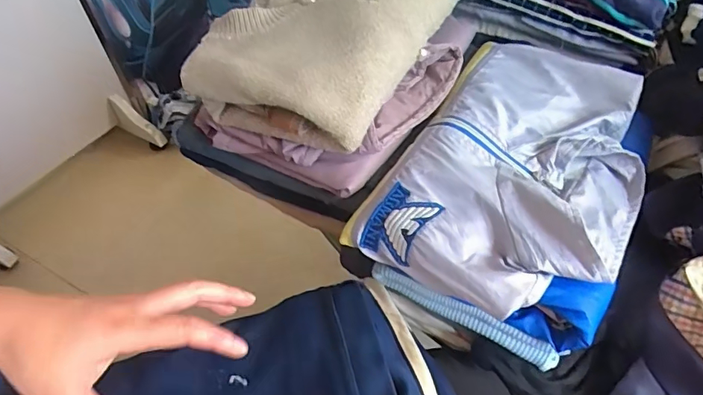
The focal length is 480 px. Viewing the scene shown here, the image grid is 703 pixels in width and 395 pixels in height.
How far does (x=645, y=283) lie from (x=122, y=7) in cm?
118.2

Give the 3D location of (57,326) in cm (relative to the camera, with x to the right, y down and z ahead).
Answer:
(-18.5, 8.1, 30.3)

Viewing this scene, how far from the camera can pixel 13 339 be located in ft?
0.965

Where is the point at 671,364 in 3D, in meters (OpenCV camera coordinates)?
(0.248, 0.130, 0.368)

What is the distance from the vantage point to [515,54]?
1.654 ft

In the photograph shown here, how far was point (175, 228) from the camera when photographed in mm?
1112

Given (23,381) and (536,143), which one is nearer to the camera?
(23,381)

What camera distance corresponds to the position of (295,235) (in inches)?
40.92

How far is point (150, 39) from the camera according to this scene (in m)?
1.218

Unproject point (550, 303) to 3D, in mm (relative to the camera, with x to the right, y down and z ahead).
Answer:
(149, 79, 355)

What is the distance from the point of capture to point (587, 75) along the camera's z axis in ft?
1.608

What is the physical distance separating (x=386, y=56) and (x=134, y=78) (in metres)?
0.947

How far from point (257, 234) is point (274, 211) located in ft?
0.239

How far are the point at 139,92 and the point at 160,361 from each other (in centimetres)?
99.3

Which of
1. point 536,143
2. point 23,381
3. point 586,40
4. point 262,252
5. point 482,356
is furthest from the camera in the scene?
point 262,252

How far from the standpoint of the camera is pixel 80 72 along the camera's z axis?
3.690 feet

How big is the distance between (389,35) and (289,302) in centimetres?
24.7

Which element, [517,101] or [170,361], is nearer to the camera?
[170,361]

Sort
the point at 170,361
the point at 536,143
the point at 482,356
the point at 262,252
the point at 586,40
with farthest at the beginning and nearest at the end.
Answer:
the point at 262,252 → the point at 586,40 → the point at 536,143 → the point at 482,356 → the point at 170,361

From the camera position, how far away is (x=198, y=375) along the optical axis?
14.11 inches

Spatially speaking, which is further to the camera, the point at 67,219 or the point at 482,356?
the point at 67,219

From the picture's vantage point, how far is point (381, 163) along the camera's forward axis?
1.458ft

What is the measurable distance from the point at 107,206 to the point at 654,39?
3.663ft
